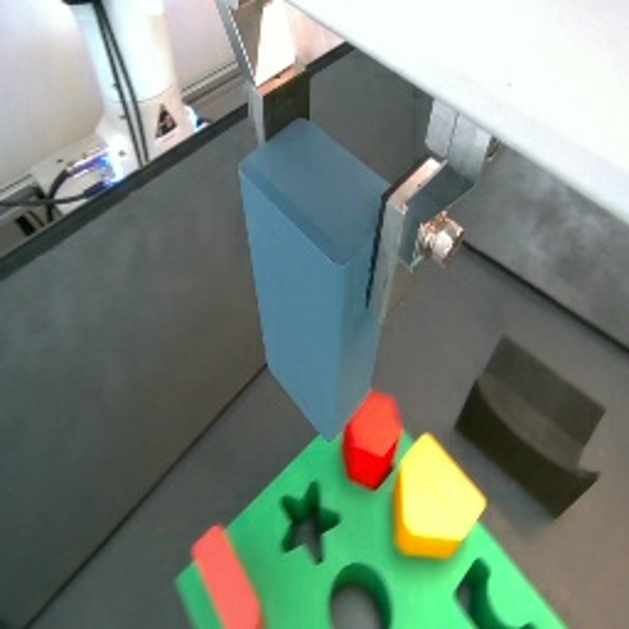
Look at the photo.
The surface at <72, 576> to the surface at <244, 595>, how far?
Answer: 21.4 centimetres
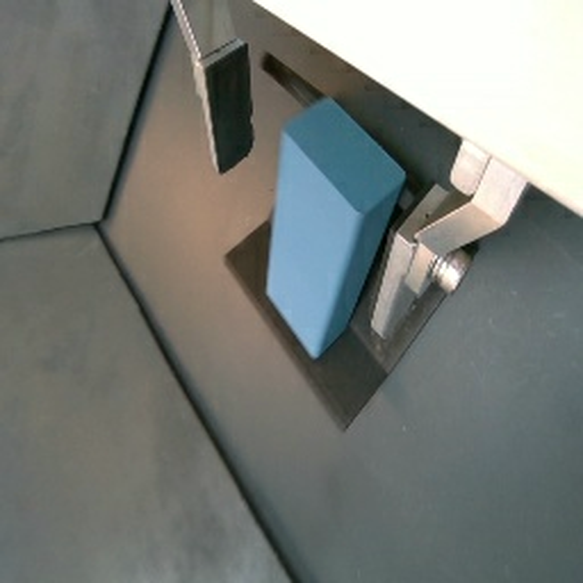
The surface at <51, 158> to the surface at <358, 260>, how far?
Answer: 33.5 centimetres
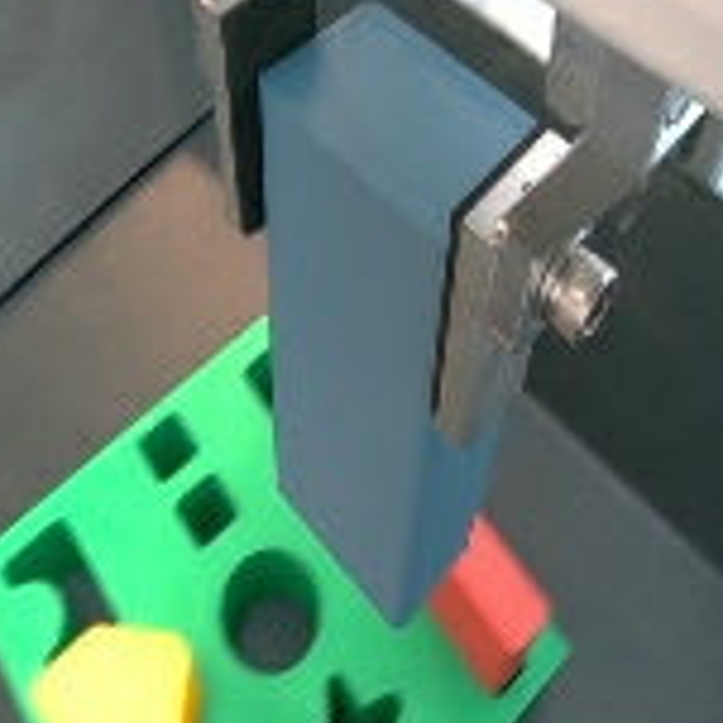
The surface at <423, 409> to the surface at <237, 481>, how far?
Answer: 28.6 centimetres
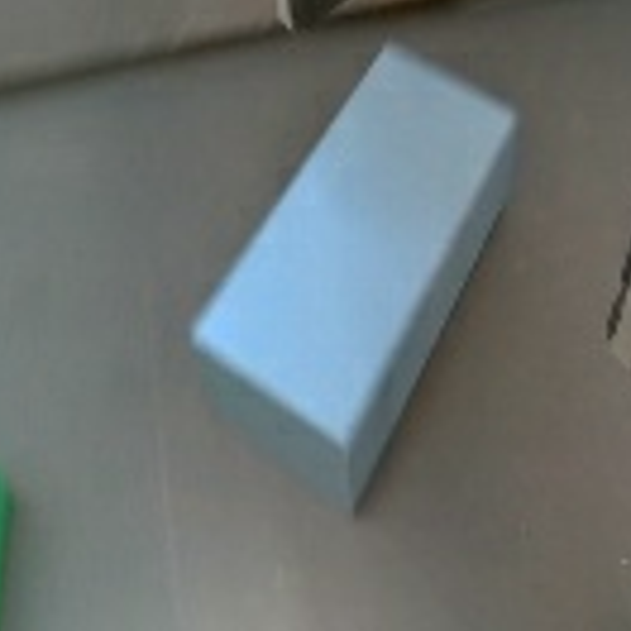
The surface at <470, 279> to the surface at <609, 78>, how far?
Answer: 9.3 centimetres
